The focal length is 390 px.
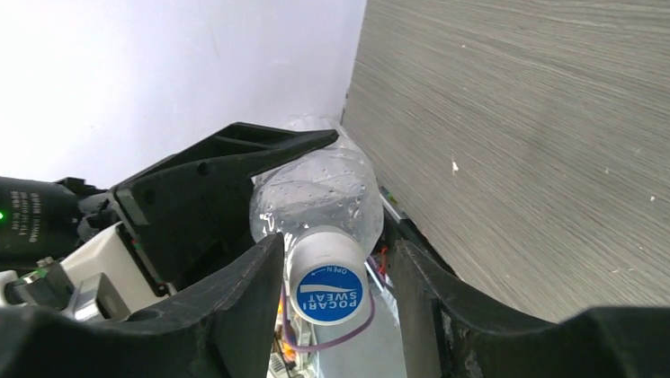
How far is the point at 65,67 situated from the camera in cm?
59.9

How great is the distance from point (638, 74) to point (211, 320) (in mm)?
303

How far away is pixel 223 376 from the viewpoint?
0.077m

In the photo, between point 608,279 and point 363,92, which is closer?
point 608,279

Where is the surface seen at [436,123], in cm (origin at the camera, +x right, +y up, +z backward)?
(11.9, 7.6, -45.3)

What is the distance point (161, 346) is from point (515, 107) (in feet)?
1.178

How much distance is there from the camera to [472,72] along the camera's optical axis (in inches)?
15.63

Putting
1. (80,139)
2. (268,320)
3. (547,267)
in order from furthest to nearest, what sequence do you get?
(80,139) > (547,267) > (268,320)

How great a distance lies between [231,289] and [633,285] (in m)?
0.279

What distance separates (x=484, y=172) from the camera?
0.381 meters

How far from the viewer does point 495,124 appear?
36.7 centimetres

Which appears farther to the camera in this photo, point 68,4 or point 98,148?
point 98,148

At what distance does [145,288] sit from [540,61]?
33.7 centimetres

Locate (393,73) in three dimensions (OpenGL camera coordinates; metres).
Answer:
(0.082, 0.161, -0.543)

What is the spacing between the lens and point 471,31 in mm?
397

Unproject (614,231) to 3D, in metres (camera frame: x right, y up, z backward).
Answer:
(0.195, -0.029, -0.263)

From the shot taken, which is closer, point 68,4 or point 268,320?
point 268,320

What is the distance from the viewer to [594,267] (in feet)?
0.907

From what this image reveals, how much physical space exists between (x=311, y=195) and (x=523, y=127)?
9.24 inches

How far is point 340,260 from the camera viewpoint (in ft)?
0.458

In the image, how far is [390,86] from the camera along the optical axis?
55.0 centimetres

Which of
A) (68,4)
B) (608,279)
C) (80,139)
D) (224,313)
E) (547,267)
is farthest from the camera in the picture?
(80,139)

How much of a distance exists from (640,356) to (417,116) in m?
0.479
